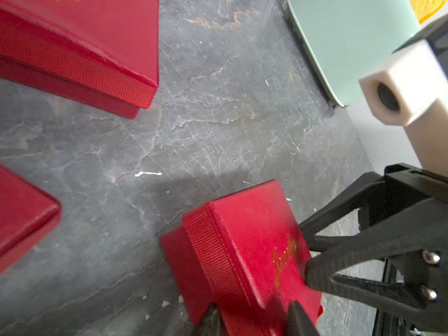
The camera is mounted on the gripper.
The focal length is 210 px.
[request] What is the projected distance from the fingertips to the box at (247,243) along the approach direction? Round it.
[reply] 0.01 m
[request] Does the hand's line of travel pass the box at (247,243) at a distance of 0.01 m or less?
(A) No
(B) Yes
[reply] A
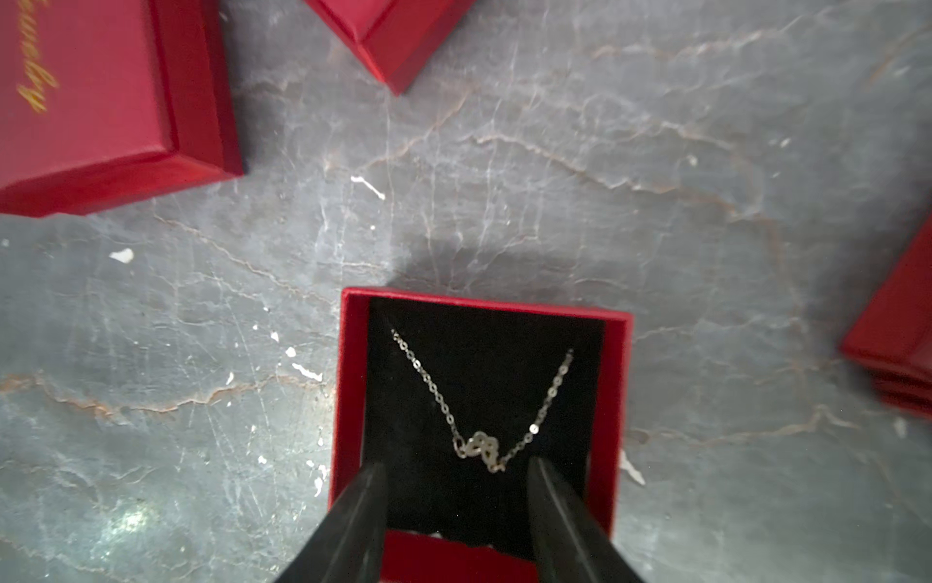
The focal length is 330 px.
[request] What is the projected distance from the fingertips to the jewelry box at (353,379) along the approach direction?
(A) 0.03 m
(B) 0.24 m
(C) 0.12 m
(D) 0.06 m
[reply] A
